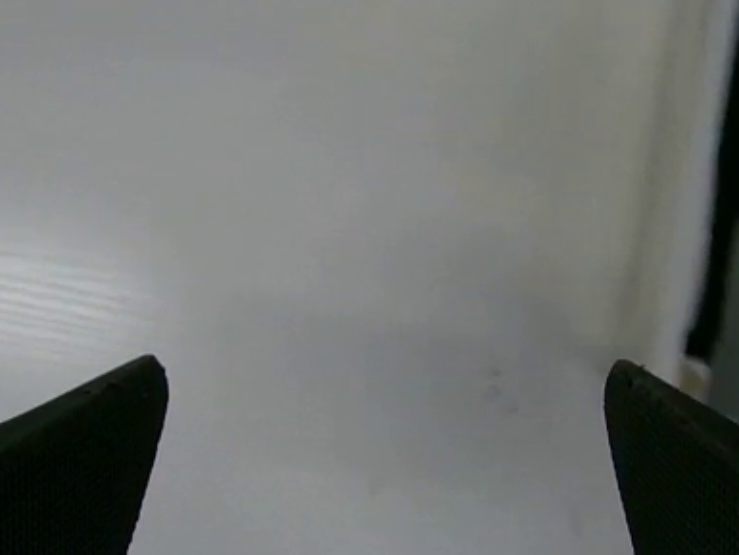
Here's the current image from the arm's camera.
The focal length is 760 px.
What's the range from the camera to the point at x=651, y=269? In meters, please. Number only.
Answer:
0.388
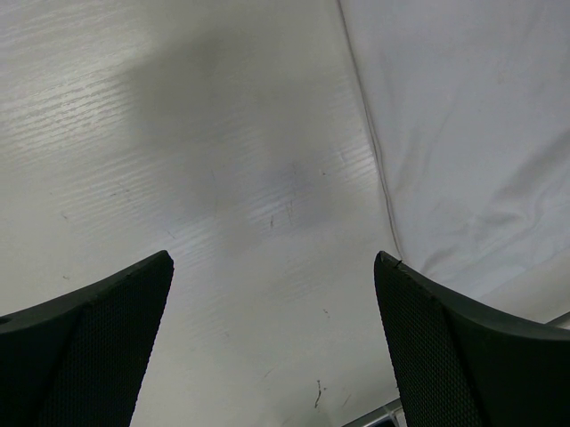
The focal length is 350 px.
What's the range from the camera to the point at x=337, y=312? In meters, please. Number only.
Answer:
0.302
